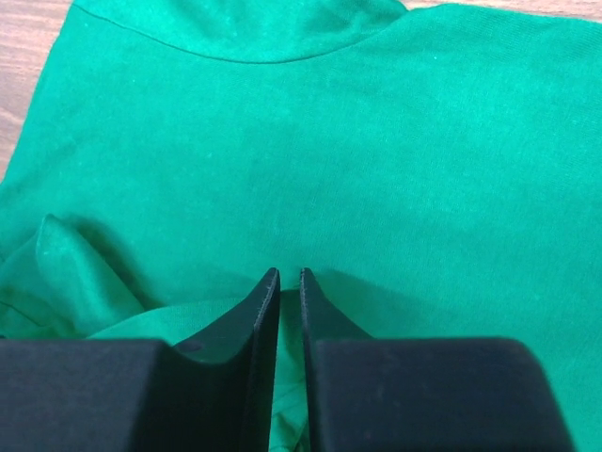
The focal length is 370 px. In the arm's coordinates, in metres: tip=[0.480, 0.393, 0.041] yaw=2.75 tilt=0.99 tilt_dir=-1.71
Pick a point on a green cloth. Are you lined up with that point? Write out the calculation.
Green cloth: pixel (408, 154)
Going straight down, the gripper lands at: (302, 274)
Offset right in the picture ≈ 0.047 m
Offset up in the picture ≈ 0.049 m
Picture right, in the arm's axes = (cos(yaw), sin(yaw)) = (cos(2.75), sin(2.75)) = (-0.924, 0.382)
Picture up, in the arm's axes = (-sin(yaw), cos(yaw)) = (-0.382, -0.924)
Move = offset right × picture right + offset up × picture up = 0.047 × (-0.924, 0.382) + 0.049 × (-0.382, -0.924) = (-0.062, -0.027) m
New position = tip + move = (0.480, 0.393) + (-0.062, -0.027) = (0.418, 0.366) m
Distance to move = √((-0.062)² + (-0.027)²) = 0.068 m
Lined up (within 0.02 m)? 0.068 ≥ 0.02, so no
